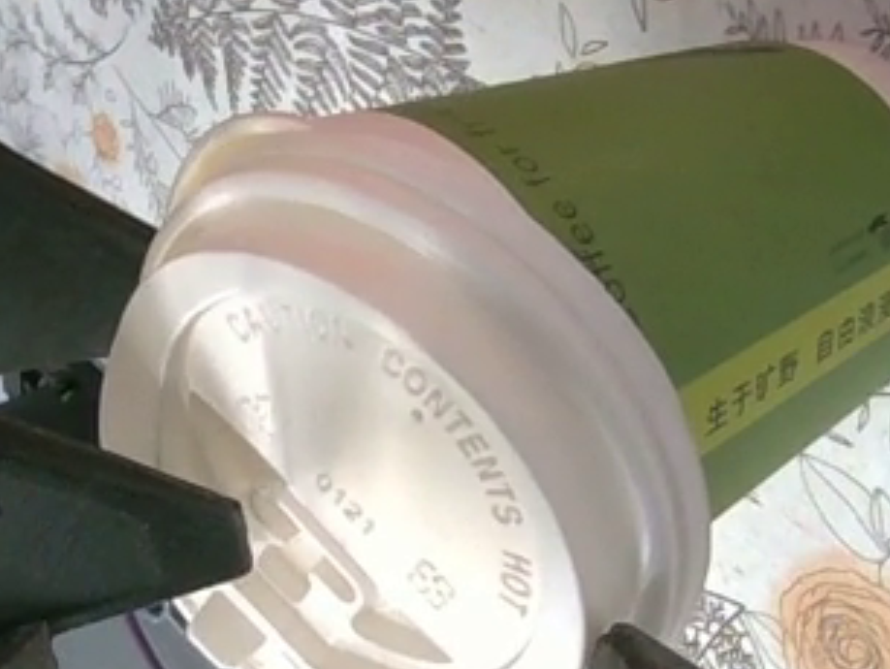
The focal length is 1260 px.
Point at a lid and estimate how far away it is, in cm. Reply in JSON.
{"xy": [365, 385], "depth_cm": 14.4}
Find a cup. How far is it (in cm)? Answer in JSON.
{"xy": [519, 306], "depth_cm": 13.3}
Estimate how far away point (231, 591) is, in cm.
17.9
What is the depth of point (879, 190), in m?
0.184
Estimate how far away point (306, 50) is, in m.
0.335
